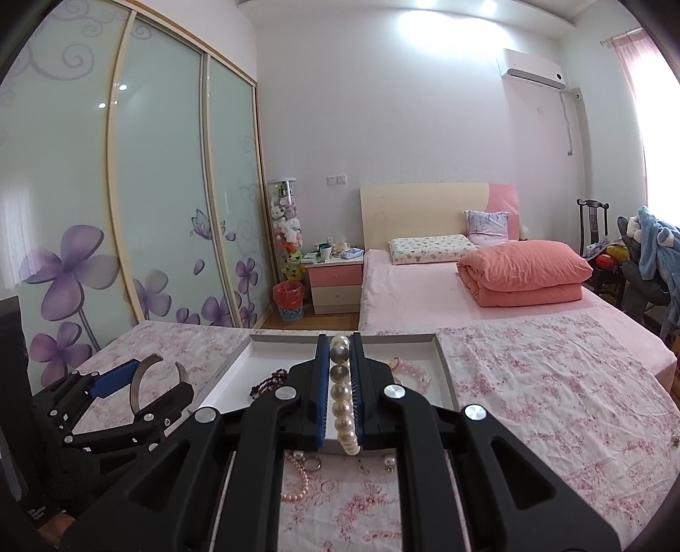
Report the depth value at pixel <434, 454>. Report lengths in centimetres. 4.8 centimetres from the camera.
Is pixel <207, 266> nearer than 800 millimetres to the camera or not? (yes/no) No.
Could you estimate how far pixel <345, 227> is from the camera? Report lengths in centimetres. Around 234.2 centimetres.
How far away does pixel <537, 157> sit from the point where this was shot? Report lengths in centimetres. Its depth is about 185.1 centimetres.
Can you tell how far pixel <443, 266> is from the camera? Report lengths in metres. 1.697 metres, roughly.
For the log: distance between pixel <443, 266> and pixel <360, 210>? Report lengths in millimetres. Roughly 939 millimetres.
